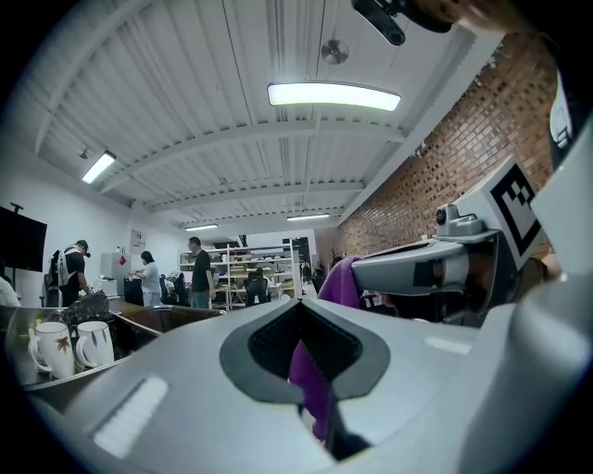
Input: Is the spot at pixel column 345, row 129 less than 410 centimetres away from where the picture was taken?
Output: yes
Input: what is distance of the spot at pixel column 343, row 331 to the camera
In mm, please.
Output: 63 millimetres
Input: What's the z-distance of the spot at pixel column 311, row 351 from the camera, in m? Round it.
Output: 0.09 metres
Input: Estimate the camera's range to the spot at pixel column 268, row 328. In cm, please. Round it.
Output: 7 centimetres
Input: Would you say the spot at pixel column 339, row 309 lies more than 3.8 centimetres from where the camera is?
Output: yes
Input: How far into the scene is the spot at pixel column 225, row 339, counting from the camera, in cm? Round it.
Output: 5 centimetres
